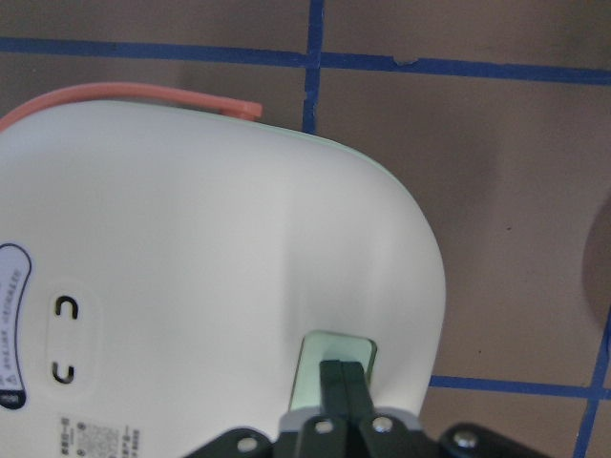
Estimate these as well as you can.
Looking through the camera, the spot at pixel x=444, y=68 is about 0.300 meters away.
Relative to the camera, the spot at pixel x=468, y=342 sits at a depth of 0.346 meters.
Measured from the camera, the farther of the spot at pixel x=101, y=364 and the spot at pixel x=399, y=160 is the spot at pixel x=399, y=160.
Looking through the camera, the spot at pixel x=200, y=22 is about 0.300 meters away.
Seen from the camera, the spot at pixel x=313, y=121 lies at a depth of 0.312 meters.
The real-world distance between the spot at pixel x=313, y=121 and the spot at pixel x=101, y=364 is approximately 0.209 meters.
